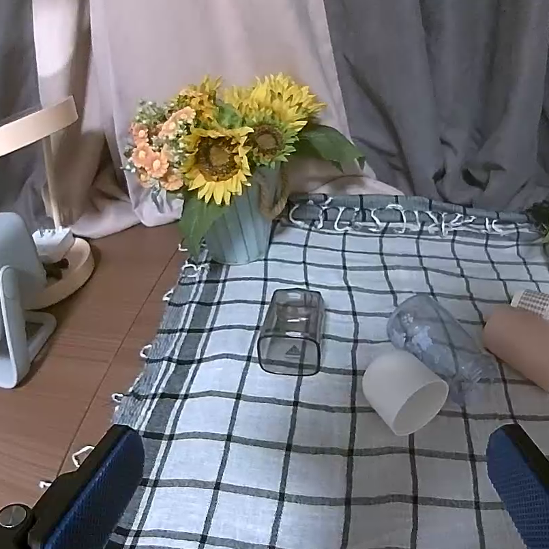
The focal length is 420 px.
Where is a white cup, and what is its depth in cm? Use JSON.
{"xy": [401, 386], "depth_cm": 36.9}
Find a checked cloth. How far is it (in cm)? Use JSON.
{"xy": [279, 512], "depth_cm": 33.1}
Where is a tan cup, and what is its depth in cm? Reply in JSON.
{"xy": [518, 336], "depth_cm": 43.5}
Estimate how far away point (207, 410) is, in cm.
41.6
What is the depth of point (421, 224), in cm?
70.1
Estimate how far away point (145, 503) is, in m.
0.33
